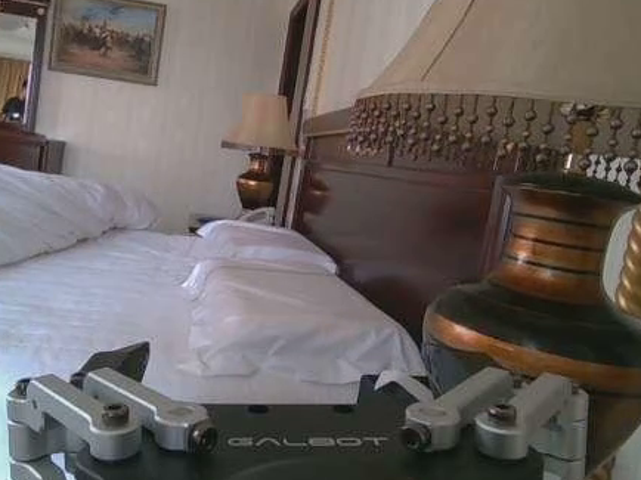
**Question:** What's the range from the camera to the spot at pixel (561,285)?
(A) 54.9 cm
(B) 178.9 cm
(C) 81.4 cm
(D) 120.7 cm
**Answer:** A

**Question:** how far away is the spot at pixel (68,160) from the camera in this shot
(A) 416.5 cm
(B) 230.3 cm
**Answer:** A

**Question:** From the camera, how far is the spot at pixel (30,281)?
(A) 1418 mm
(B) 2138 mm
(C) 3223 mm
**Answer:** A

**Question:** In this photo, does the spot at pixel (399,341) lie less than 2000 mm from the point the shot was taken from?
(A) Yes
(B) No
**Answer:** A

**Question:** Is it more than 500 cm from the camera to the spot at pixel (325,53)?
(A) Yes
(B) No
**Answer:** B

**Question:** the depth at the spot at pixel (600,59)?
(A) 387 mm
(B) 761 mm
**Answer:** A

